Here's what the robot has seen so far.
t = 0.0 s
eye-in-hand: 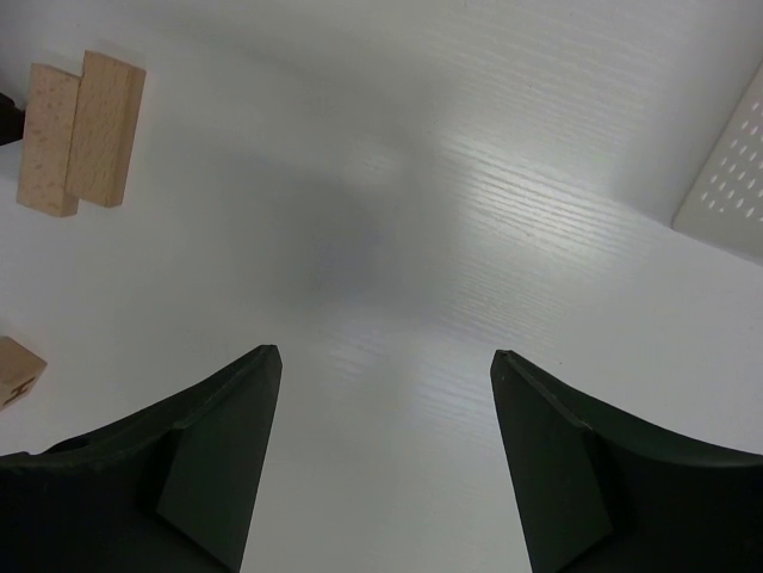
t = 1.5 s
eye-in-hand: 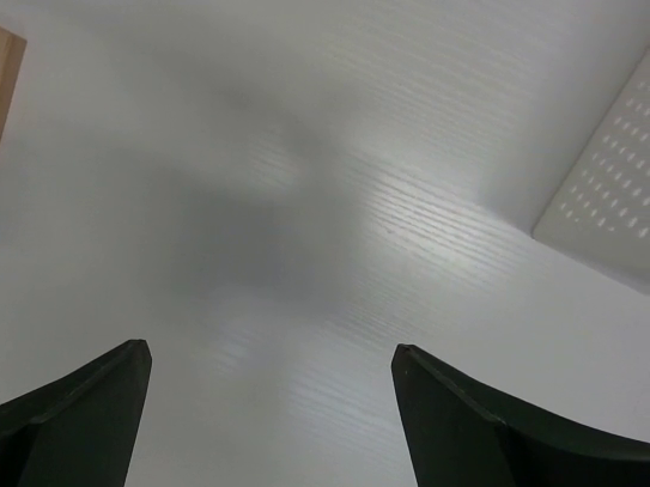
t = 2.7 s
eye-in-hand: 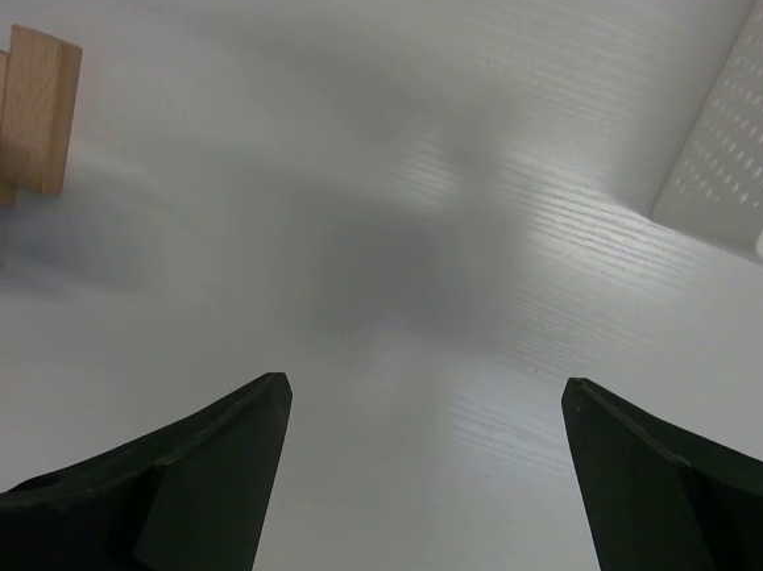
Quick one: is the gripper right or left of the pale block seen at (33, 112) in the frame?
right
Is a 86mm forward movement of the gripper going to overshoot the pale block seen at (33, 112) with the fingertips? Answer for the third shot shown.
no
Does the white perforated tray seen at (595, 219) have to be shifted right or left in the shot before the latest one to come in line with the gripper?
left
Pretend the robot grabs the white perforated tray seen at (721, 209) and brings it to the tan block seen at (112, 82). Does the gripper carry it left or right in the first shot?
left
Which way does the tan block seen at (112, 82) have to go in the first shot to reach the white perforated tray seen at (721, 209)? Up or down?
down
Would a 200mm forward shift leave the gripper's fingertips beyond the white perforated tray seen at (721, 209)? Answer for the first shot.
yes
